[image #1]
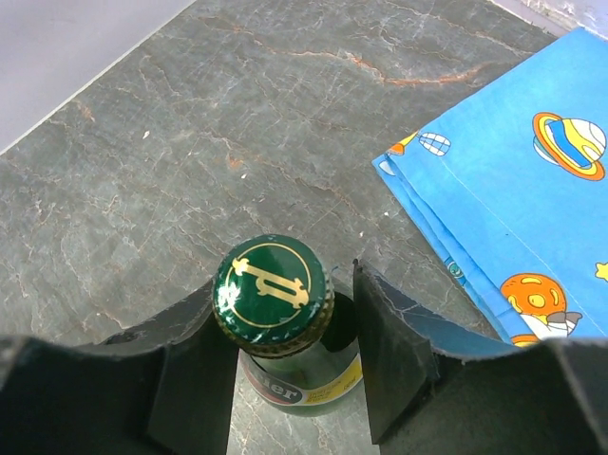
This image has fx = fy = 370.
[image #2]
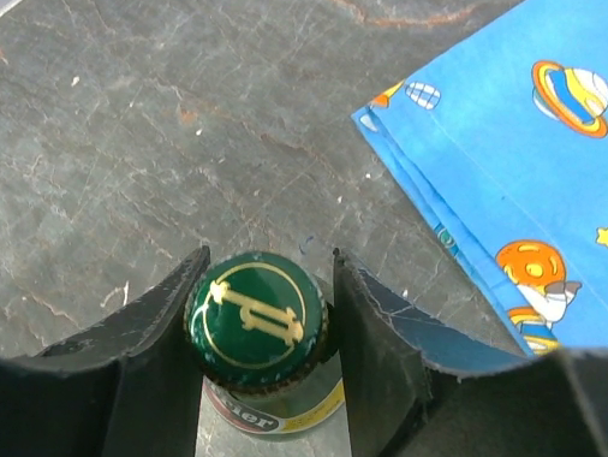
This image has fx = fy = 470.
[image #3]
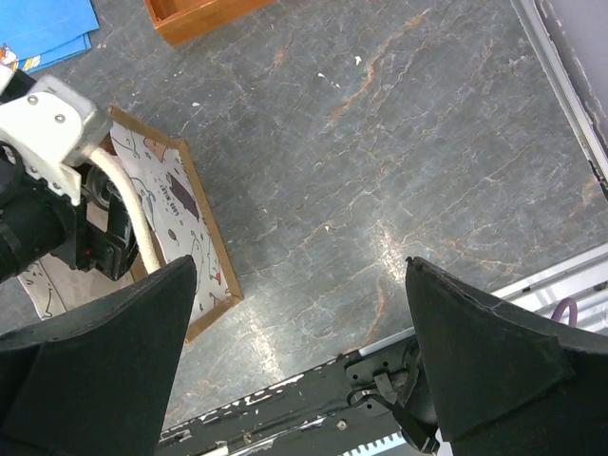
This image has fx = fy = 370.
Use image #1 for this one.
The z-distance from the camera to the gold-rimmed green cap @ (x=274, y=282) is 9 centimetres.
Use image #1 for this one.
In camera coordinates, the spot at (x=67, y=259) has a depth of 37 centimetres.
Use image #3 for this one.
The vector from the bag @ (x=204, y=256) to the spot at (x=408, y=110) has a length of 29 centimetres.
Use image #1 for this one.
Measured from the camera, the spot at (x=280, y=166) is 33 centimetres away.
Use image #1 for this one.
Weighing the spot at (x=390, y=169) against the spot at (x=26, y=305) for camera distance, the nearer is the spot at (x=390, y=169).
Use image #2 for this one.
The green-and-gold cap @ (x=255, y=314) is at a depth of 9 centimetres.
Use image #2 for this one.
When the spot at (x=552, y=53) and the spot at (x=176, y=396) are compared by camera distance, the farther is the spot at (x=552, y=53).
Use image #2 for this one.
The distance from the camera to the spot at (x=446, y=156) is 29 centimetres.
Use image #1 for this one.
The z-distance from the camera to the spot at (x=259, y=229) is 31 centimetres.
